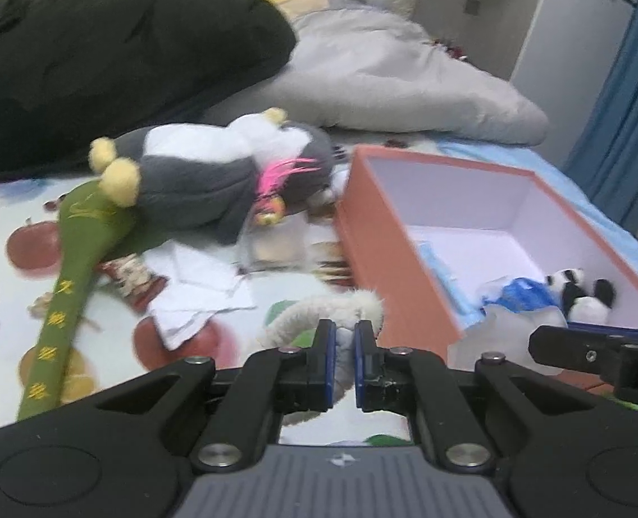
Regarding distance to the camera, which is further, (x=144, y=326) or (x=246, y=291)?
(x=246, y=291)

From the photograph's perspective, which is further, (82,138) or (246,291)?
(82,138)

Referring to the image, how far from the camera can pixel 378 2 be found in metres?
1.40

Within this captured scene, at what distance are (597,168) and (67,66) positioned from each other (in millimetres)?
2586

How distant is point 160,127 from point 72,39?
246mm

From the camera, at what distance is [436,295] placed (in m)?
0.32

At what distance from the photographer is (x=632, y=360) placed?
0.344ft

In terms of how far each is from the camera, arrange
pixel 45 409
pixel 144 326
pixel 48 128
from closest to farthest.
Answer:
pixel 45 409 → pixel 144 326 → pixel 48 128

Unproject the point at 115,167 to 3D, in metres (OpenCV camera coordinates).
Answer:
(-0.215, -0.093, 0.399)

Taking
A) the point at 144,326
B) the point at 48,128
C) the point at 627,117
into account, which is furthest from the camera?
the point at 627,117

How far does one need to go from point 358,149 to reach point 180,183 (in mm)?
226

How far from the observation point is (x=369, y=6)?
4.507 feet

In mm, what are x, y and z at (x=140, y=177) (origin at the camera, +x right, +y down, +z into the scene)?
(-187, -82, 406)

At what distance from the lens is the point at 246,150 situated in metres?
0.50

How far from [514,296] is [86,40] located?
0.70 m

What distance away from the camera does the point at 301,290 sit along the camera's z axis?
468mm

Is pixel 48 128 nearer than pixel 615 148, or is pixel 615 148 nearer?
pixel 48 128

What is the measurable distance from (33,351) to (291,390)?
1.021 feet

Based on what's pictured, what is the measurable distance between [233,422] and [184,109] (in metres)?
0.59

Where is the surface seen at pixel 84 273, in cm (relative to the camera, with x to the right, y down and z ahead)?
(-23.1, 1.7, 37.0)

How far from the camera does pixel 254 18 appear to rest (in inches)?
23.07

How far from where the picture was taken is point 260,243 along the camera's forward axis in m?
0.48

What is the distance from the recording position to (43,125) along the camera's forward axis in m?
0.48
